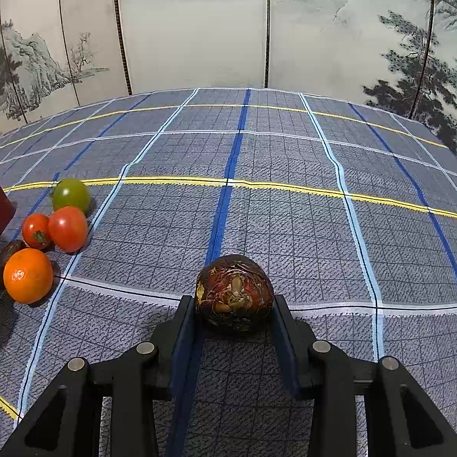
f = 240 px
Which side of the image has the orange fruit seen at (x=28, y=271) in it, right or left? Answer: left
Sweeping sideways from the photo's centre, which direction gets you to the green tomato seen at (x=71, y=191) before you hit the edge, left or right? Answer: left
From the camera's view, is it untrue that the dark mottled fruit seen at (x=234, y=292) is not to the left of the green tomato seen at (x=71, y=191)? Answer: no
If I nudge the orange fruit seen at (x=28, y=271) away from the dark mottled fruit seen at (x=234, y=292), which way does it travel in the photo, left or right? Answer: left
